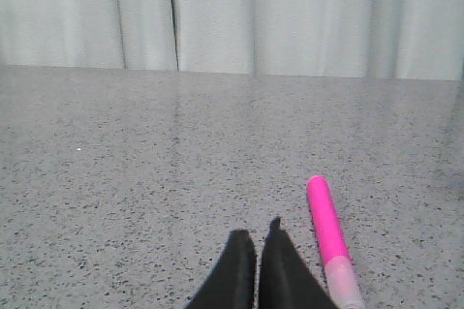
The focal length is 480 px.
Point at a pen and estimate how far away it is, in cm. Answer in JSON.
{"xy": [344, 292], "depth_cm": 23.8}
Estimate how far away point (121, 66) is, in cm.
66.1
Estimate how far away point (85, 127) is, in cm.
45.3
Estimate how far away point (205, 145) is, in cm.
42.3
